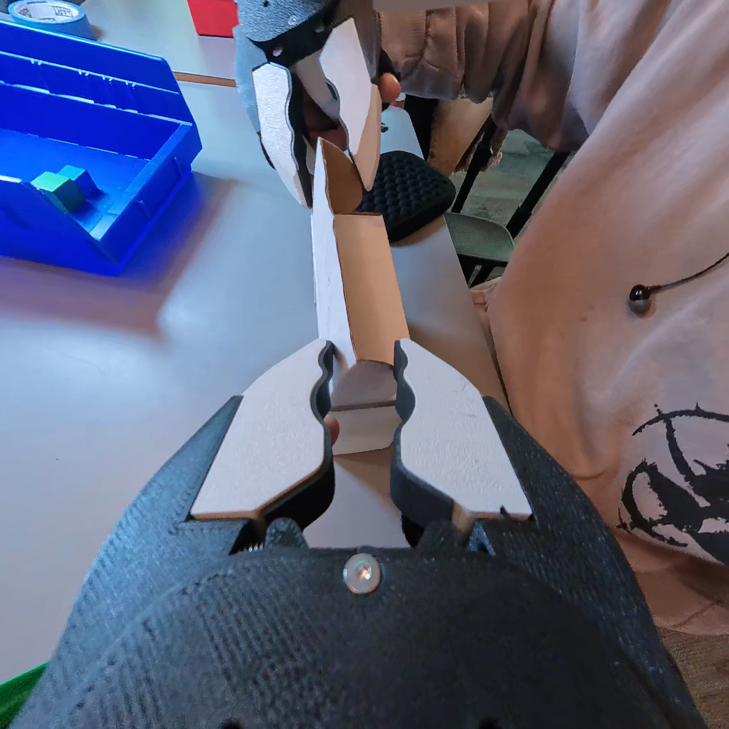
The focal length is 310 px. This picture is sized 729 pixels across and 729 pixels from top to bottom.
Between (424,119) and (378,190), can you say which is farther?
(424,119)

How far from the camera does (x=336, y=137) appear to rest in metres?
0.251

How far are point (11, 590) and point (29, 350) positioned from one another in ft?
0.569

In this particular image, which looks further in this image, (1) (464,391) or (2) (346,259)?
(2) (346,259)

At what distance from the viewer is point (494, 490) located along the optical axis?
0.067 meters

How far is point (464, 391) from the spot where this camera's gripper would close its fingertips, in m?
0.060

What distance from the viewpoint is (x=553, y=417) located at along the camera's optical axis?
27.7cm

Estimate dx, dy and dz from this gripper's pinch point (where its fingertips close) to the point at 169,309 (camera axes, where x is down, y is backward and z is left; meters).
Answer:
(-0.043, -0.143, 0.183)

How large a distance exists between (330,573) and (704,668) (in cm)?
150.5

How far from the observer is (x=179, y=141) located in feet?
1.068

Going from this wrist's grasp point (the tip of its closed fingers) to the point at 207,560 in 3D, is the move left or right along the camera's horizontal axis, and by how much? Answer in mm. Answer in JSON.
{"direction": "left", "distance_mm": 28}

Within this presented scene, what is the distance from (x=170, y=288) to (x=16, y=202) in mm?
108

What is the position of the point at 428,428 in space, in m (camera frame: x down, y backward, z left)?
(0.017, -0.083, -0.018)

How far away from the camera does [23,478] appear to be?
20.8 centimetres

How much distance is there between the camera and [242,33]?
0.203m

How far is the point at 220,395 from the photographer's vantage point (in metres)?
0.256

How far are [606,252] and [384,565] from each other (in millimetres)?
326

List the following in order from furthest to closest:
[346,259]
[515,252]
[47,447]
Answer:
1. [515,252]
2. [47,447]
3. [346,259]

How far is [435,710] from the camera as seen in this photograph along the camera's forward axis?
3.7 cm

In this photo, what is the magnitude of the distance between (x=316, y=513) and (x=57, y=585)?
22.8 centimetres

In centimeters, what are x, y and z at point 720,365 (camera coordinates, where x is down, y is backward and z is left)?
(0.0, -19.5, -22.7)

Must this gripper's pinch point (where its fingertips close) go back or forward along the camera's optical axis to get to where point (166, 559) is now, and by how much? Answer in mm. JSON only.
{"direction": "back", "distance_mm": 89}

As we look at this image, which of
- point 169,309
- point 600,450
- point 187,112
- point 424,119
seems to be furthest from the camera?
point 424,119

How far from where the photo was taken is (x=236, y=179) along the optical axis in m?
0.389

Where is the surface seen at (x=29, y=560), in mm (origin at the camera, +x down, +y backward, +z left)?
(121, -189, 207)

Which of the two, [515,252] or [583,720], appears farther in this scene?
[515,252]

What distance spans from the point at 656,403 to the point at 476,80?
1.250ft
